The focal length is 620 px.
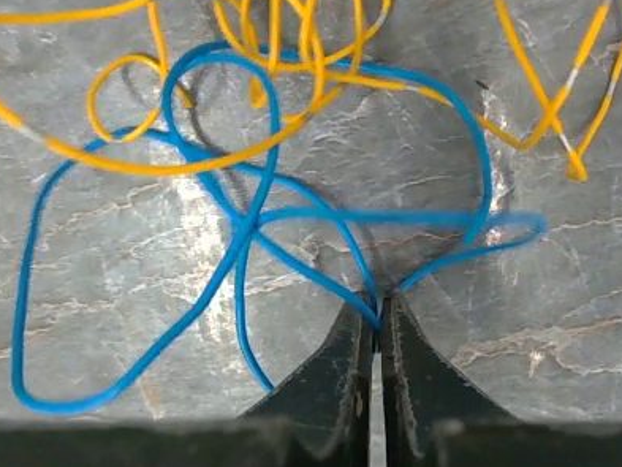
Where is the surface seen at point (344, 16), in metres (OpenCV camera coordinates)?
(0.008, -0.048, 0.137)

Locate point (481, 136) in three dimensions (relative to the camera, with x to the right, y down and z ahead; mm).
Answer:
(40, -22, 140)

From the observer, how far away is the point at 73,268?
165 mm

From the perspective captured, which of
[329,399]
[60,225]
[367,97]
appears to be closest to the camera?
[329,399]

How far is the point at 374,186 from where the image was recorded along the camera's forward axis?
147 millimetres

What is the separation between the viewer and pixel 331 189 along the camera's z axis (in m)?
0.149

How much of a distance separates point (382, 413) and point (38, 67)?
0.387ft

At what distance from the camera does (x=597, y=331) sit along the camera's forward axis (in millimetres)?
150

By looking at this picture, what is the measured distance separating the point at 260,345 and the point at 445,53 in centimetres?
8.7

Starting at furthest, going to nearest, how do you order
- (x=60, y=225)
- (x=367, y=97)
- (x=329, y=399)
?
1. (x=60, y=225)
2. (x=367, y=97)
3. (x=329, y=399)

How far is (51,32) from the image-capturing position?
5.82 inches

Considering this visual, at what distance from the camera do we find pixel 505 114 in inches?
5.43

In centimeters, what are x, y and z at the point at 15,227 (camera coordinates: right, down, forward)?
(-7.4, -0.2, 16.4)

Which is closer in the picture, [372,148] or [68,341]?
[372,148]

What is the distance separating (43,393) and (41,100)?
0.261ft

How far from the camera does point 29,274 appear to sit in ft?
0.549

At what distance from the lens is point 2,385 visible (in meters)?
0.179

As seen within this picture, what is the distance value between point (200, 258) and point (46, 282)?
41 millimetres

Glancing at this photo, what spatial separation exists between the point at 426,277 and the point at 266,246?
40 mm

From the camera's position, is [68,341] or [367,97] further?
[68,341]

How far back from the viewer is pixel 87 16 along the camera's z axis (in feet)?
0.475

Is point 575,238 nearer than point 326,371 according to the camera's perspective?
No

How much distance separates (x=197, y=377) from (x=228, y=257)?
0.036m
